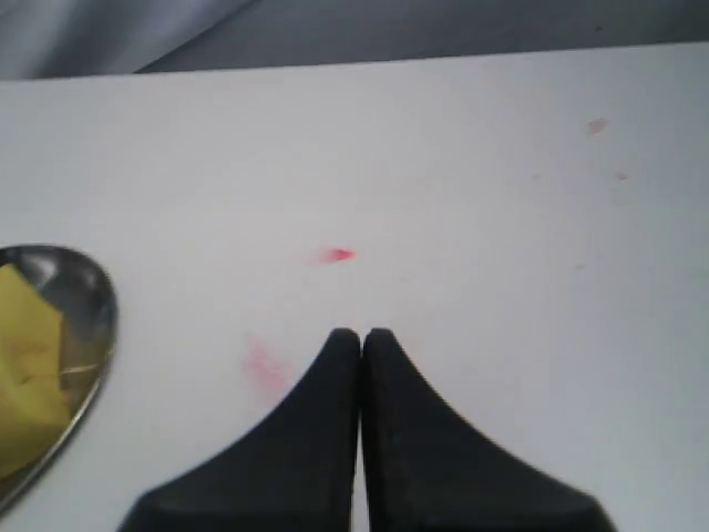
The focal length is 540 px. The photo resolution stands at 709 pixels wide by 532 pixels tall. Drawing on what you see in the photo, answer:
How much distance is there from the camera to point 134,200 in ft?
1.73

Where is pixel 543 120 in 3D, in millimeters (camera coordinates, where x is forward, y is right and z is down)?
(508, 176, -115)

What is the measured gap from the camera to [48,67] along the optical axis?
1.07m

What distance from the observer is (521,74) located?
1.863 feet

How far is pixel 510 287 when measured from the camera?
1.252ft

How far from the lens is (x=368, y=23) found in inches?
35.55

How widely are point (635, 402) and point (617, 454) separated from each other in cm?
3.4

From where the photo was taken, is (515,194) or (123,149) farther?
(123,149)

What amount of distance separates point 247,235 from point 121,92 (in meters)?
0.35

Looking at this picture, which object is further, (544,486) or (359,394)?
(359,394)

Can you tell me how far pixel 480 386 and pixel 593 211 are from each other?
17.7 cm

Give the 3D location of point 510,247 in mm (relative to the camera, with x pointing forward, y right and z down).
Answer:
(408, 117, 3)

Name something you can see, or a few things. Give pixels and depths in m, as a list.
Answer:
- plate [99,323]: 0.409 m

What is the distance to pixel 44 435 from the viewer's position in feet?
1.11

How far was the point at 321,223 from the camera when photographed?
0.46 metres

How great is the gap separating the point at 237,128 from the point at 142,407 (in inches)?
12.72

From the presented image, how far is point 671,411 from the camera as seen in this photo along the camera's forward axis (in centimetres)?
30.5
